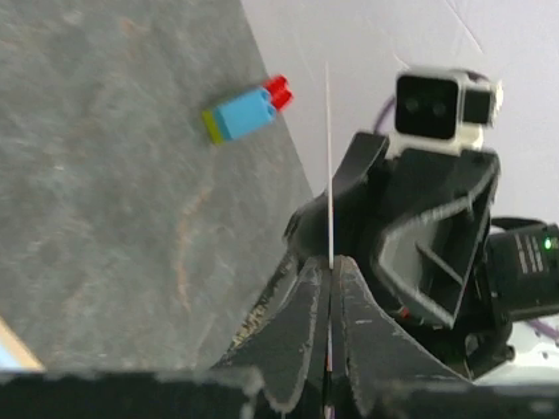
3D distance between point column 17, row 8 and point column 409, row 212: 27 centimetres
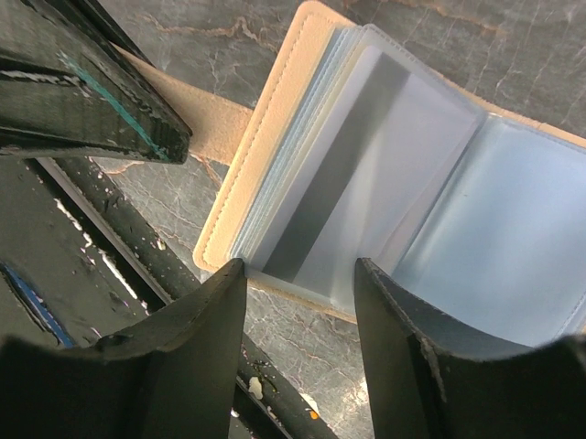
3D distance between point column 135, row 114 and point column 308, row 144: 6 centimetres
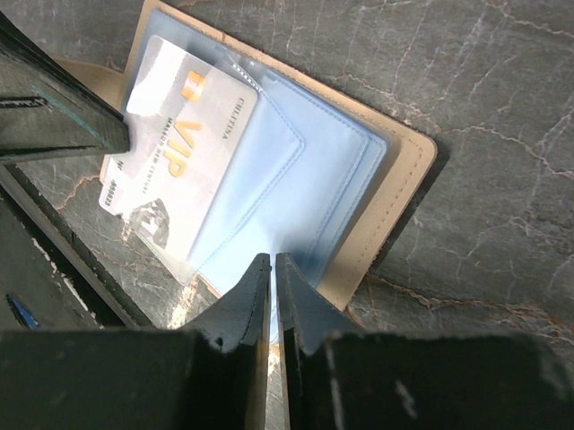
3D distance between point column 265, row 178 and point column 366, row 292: 6 centimetres
